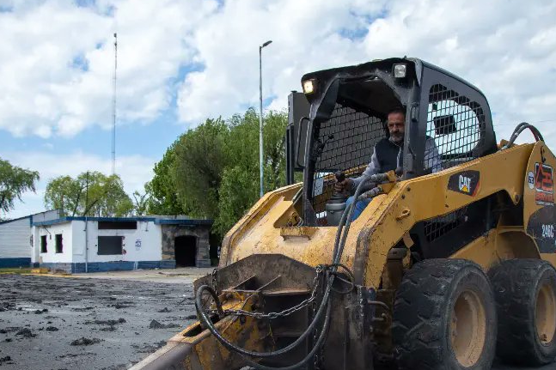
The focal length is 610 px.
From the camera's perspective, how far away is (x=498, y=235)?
622cm

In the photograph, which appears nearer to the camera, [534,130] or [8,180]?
[534,130]

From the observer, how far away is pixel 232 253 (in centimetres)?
542

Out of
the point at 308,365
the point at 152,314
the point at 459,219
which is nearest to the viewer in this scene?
the point at 308,365

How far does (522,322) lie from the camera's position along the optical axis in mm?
5520

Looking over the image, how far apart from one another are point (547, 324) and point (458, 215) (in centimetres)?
154

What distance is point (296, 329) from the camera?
449 centimetres

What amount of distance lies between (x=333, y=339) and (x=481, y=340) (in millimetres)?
1352

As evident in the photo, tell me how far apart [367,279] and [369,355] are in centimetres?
55

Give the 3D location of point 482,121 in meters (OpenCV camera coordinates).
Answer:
(2.10, -0.65, 6.22)

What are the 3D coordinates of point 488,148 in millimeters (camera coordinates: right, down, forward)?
(2176, -371, 6265)

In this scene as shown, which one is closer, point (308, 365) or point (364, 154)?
point (308, 365)

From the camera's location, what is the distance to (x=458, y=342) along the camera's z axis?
4.86 meters

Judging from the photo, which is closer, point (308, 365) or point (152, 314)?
point (308, 365)

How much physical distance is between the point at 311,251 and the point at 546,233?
331 centimetres

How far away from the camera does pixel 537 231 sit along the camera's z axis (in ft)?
21.3

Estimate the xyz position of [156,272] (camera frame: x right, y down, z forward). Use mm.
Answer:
(-6581, 4771, 32904)

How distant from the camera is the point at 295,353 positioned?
449 cm

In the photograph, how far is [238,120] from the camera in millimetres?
40465

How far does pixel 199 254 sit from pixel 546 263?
3357 centimetres

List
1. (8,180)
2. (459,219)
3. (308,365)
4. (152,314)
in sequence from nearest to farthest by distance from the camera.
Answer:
(308,365) < (459,219) < (152,314) < (8,180)

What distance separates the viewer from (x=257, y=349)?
14.2 ft

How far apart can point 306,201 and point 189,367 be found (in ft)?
7.36
